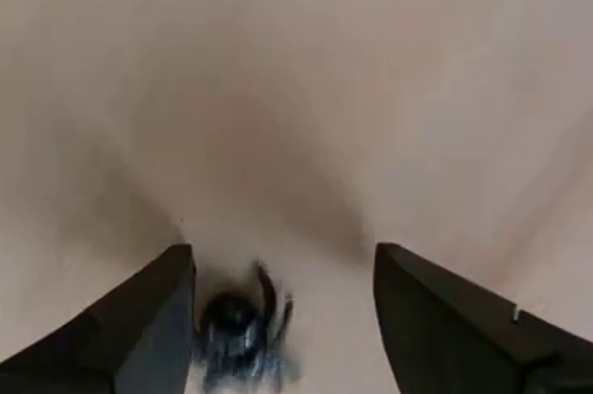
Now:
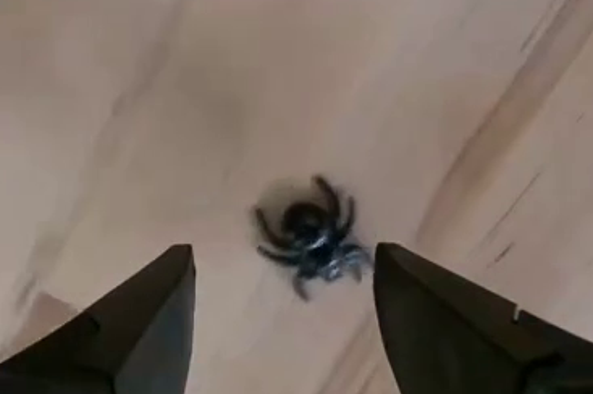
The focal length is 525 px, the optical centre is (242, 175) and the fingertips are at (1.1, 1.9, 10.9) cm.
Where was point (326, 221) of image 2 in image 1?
[255, 321]
